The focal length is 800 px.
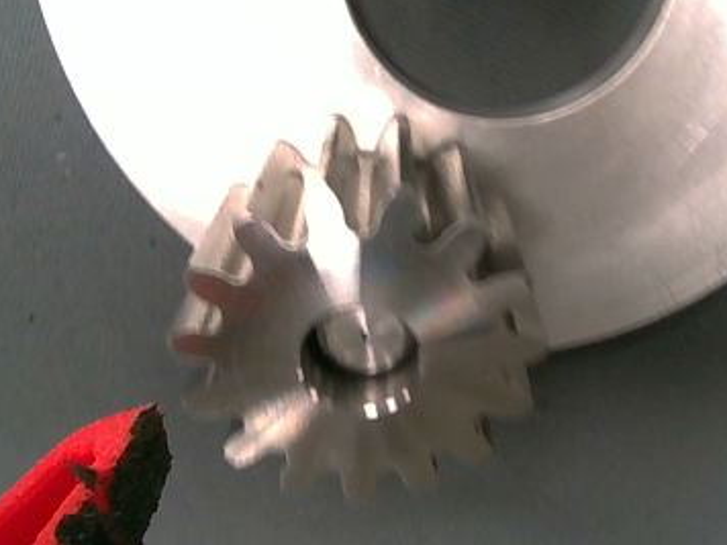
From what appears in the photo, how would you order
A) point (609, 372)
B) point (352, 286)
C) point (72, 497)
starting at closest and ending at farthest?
point (72, 497) → point (352, 286) → point (609, 372)

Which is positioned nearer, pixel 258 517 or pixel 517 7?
pixel 517 7

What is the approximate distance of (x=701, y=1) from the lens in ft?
0.38

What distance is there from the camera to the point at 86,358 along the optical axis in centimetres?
15.3

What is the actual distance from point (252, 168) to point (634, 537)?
0.12 meters

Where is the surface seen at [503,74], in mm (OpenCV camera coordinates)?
(23, -32, 126)

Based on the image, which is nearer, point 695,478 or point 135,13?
point 135,13

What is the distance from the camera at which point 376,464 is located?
0.380ft

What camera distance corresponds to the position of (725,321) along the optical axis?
5.77 inches

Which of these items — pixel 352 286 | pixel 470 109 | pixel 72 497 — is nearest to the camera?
pixel 72 497

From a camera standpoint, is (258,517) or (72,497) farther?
(258,517)

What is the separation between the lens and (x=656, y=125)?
12.4 centimetres

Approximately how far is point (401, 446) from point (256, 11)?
0.218ft

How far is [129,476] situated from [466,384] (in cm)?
4.5

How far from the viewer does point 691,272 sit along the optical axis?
0.14 metres

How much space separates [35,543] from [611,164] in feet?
0.32

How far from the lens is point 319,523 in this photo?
17.2 cm

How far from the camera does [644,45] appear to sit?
0.12 metres

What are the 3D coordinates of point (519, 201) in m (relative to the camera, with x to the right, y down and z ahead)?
(0.026, -0.012, 0.131)

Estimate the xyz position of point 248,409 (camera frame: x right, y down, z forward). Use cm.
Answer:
(-1.6, 1.9, 11.3)

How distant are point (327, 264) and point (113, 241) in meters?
0.05

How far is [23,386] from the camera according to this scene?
156mm

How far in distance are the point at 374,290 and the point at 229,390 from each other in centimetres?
2.5
